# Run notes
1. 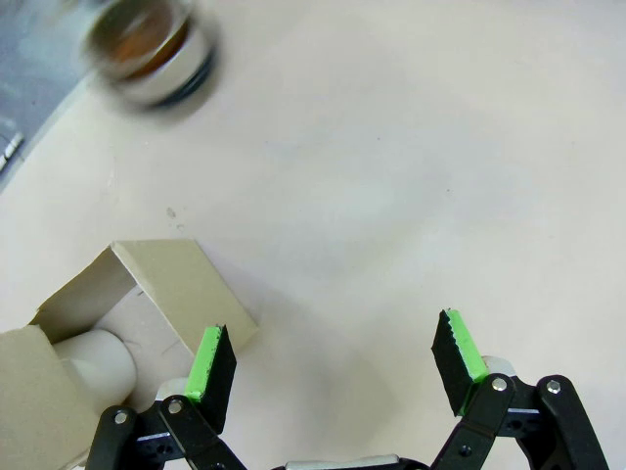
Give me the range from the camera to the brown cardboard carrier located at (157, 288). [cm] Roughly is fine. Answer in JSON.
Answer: {"estimate_cm": 17}
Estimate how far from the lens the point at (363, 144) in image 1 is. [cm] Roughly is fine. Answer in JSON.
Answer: {"estimate_cm": 24}
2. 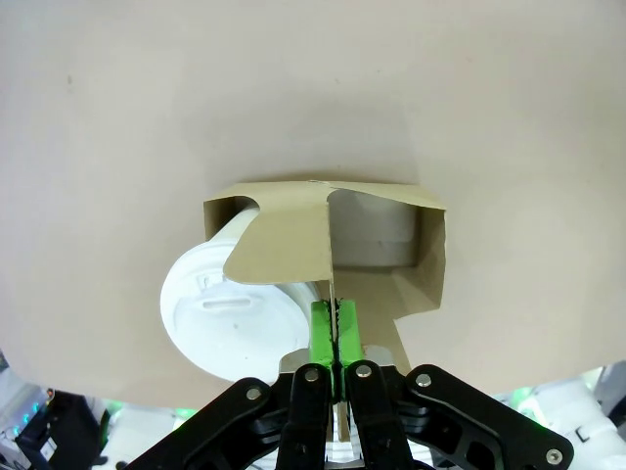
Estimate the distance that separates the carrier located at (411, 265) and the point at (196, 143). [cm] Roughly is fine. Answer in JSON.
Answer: {"estimate_cm": 24}
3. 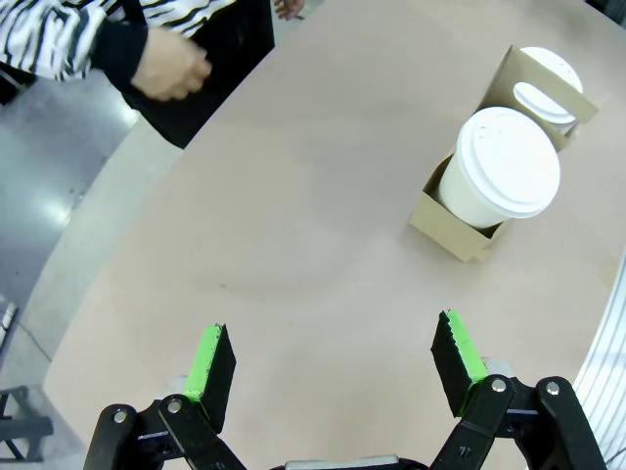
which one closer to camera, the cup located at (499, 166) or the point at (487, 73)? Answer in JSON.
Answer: {"estimate": "cup located at (499, 166)"}
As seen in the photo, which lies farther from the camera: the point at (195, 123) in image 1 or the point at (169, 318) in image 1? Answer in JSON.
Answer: {"estimate": "point at (195, 123) in image 1"}
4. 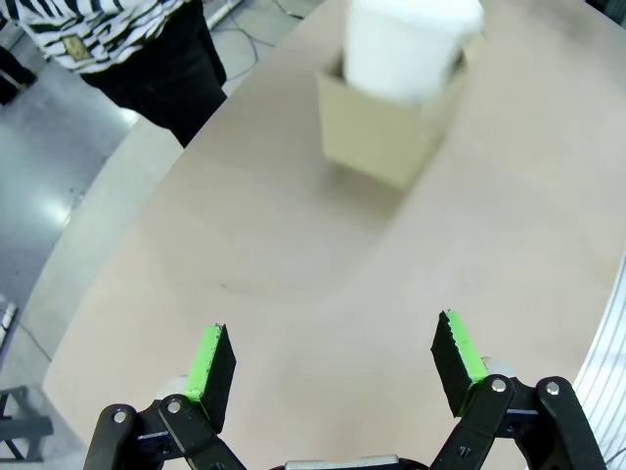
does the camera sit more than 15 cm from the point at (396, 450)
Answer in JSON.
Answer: {"estimate": true}
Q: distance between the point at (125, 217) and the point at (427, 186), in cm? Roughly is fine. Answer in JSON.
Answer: {"estimate_cm": 149}
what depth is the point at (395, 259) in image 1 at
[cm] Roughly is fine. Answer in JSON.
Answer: {"estimate_cm": 23}
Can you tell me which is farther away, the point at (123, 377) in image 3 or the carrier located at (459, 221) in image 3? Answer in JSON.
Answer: {"estimate": "point at (123, 377) in image 3"}
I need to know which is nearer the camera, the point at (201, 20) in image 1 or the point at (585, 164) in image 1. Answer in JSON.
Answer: {"estimate": "point at (585, 164) in image 1"}
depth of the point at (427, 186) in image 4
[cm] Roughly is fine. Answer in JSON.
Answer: {"estimate_cm": 42}
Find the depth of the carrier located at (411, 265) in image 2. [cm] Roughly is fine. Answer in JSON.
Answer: {"estimate_cm": 35}
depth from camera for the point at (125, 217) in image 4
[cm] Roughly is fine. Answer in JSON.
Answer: {"estimate_cm": 151}
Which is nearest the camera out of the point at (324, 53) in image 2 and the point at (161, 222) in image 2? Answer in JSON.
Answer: {"estimate": "point at (324, 53) in image 2"}
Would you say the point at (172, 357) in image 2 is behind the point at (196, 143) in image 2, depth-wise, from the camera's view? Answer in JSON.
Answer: {"estimate": true}
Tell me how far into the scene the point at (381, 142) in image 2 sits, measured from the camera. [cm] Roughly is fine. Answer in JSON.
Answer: {"estimate_cm": 31}
